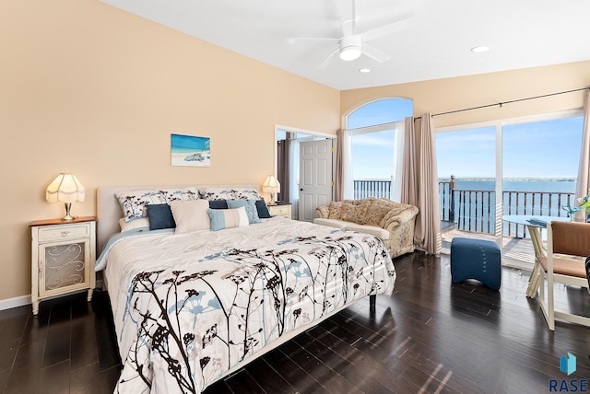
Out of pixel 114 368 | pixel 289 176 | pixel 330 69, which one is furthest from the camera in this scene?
pixel 289 176

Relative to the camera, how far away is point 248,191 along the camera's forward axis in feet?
12.9

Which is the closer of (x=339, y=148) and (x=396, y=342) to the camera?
(x=396, y=342)

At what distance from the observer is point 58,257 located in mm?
2727

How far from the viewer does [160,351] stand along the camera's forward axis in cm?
128

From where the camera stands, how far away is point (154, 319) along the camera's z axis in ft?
4.32

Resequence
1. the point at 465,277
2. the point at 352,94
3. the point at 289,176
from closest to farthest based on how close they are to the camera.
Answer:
the point at 465,277, the point at 352,94, the point at 289,176

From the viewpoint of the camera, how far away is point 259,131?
4.48 metres

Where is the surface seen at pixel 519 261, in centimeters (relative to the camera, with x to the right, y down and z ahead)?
(320, 93, 384)

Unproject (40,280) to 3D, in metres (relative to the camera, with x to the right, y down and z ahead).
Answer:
(-2.41, 0.79, 2.54)

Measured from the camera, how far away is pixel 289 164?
6727mm

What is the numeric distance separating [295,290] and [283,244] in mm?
461

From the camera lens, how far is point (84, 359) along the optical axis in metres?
1.88

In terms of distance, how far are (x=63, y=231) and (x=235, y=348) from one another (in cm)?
227

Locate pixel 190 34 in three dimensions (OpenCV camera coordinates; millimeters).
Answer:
(-1388, -2159, 3578)

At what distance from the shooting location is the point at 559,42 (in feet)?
10.0

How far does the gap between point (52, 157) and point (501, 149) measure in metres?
5.69

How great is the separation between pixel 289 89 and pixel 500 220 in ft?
13.1

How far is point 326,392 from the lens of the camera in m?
1.60

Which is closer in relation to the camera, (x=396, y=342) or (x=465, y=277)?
(x=396, y=342)

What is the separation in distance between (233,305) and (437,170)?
4.20 meters

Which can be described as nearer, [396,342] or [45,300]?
[396,342]

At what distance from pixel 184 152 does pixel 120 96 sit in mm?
934
